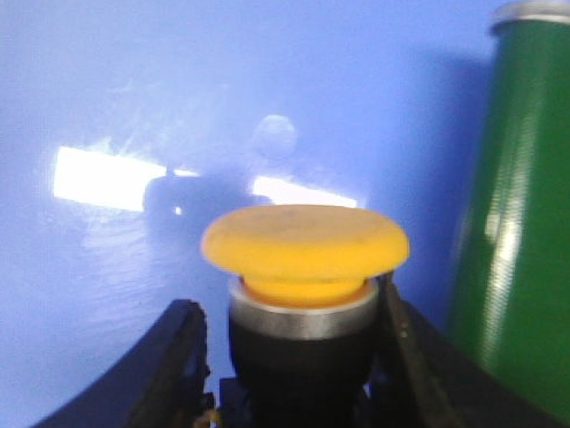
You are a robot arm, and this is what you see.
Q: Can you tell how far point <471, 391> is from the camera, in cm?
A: 8.3
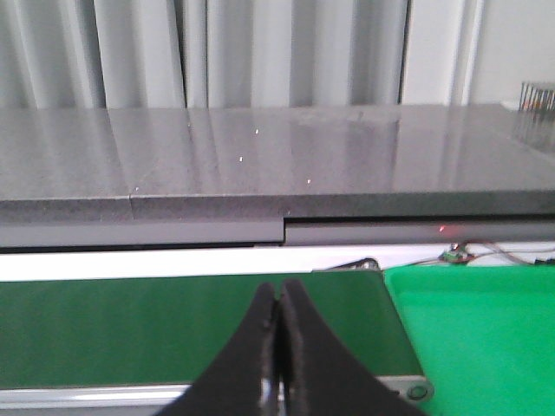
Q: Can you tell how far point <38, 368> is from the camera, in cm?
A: 36.0
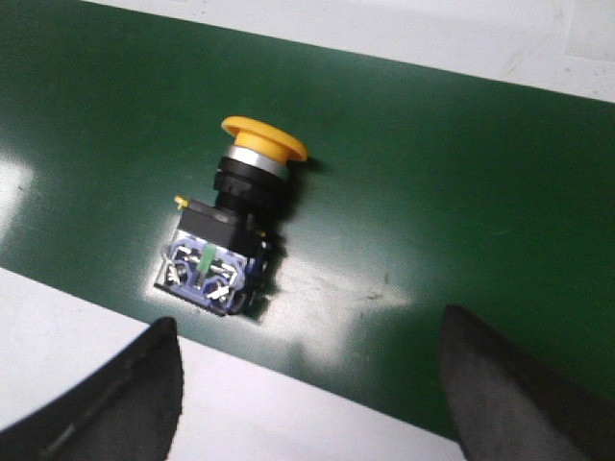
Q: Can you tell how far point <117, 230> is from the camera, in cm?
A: 23.2
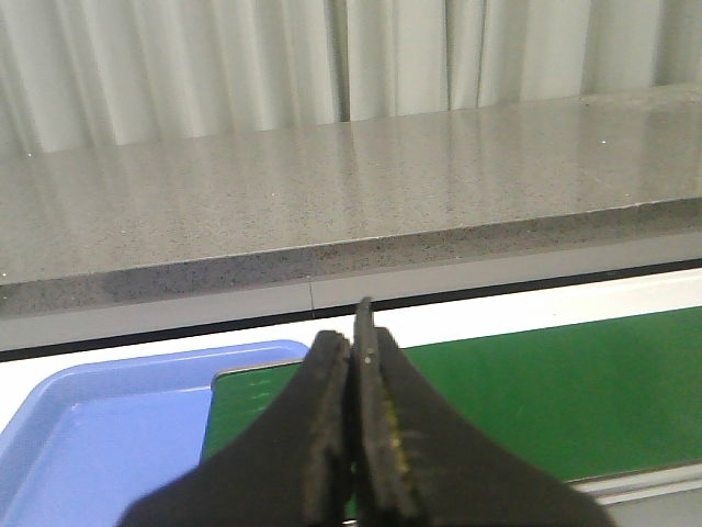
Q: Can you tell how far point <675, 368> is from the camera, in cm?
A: 39.5
